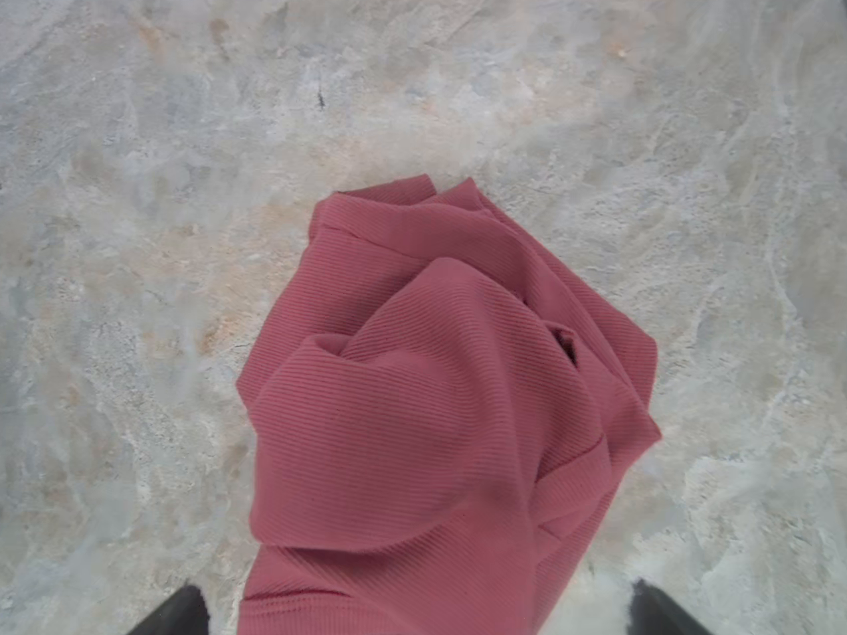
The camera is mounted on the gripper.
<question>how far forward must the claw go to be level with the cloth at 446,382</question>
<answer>Looks like 7.5 centimetres.</answer>
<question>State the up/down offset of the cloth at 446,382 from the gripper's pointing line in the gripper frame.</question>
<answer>You need 0.8 centimetres up.</answer>
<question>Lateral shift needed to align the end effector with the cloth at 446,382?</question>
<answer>1.1 centimetres to the right, approximately.</answer>
